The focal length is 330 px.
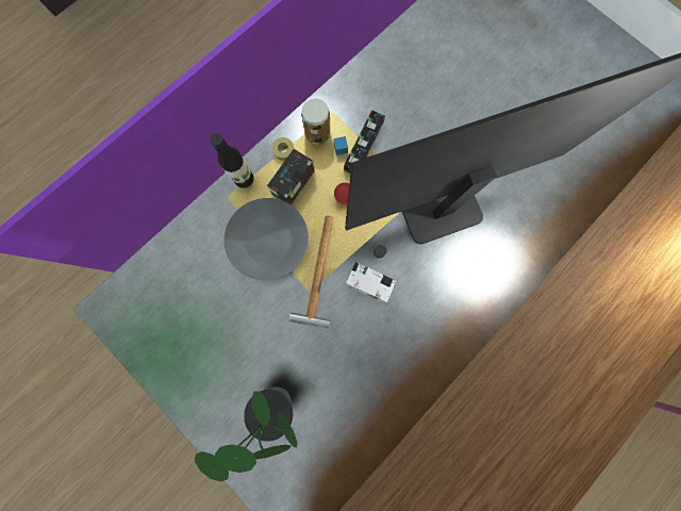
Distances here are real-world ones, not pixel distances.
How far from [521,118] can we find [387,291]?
494 millimetres

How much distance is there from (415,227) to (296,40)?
777 millimetres

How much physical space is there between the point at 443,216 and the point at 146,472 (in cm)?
172.3

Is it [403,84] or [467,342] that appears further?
[403,84]

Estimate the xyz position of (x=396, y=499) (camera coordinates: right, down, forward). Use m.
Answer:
(0.116, 0.506, 0.688)

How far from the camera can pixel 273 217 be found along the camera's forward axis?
3.171 feet

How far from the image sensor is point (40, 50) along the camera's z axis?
6.146ft

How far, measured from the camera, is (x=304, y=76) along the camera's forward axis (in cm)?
133.5

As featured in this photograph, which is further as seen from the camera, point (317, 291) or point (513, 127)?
point (317, 291)

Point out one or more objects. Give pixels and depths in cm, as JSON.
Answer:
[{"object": "box", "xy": [292, 177], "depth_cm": 91.3}, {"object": "jar", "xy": [316, 120], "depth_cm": 89.6}, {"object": "monitor", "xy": [488, 148], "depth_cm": 58.7}]

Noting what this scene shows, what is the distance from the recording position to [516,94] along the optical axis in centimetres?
104.7

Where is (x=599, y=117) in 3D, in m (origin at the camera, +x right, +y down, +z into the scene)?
(0.502, -0.267, 0.643)

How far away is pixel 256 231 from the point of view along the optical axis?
95.9cm

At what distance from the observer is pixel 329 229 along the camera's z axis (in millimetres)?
943

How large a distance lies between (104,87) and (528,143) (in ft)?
7.134

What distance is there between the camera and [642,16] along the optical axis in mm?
1034

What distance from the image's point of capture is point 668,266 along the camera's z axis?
1.911 ft

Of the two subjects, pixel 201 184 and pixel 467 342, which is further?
pixel 201 184
